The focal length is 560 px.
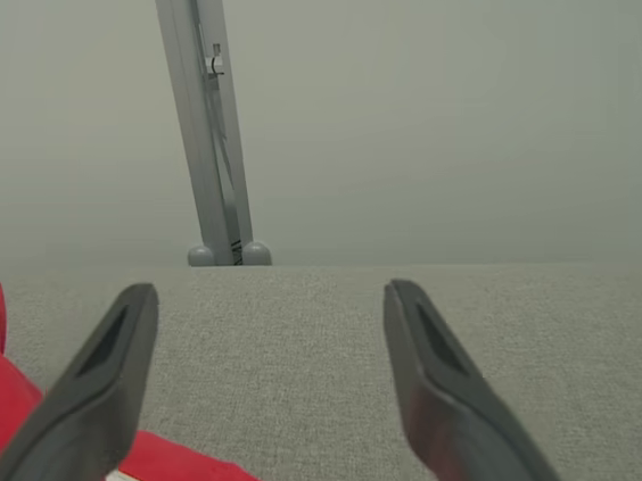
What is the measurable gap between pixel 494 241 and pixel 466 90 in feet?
0.64

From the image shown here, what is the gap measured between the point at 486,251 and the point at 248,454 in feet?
1.73

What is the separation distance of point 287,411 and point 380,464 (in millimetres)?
59

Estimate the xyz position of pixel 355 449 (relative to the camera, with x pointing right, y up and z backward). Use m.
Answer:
(0.016, -0.101, -0.273)

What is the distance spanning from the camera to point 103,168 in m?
0.73

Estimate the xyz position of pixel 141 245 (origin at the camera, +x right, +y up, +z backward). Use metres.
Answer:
(-0.256, -0.005, -0.778)

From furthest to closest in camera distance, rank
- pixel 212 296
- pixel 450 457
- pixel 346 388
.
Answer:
pixel 212 296, pixel 346 388, pixel 450 457

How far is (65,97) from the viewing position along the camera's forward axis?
686 mm

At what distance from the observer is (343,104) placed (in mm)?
666

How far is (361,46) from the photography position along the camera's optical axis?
0.64m

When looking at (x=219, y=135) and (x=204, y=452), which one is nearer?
(x=204, y=452)

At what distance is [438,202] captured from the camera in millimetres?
710

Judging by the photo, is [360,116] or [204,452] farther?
[360,116]

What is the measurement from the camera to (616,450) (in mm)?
272

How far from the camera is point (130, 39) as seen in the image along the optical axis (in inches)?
25.49

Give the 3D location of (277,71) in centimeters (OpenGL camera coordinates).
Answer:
(-5.2, 19.9, -65.7)

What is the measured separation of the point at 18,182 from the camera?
74.9 centimetres

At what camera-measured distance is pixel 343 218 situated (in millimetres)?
736

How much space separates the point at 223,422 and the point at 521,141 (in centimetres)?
50.9

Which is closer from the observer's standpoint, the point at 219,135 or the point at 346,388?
the point at 346,388

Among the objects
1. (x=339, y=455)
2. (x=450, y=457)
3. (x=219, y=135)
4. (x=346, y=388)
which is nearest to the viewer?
(x=450, y=457)

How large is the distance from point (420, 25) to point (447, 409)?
0.60 metres

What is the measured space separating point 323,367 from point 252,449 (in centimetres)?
7.2
